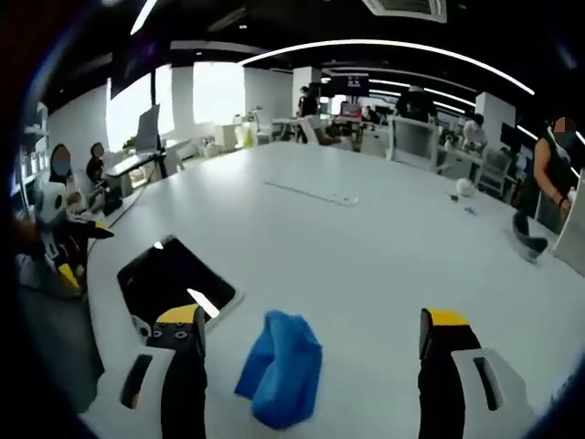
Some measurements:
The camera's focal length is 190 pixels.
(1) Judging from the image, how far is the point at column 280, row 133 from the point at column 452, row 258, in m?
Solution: 3.81 m
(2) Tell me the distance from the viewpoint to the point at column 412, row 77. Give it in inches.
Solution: 145 in
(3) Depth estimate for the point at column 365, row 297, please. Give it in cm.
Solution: 24 cm
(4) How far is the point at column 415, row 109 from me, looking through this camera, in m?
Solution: 1.58 m
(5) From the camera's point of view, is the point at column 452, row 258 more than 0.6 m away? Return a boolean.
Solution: false
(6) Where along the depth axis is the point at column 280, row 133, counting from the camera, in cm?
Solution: 352 cm
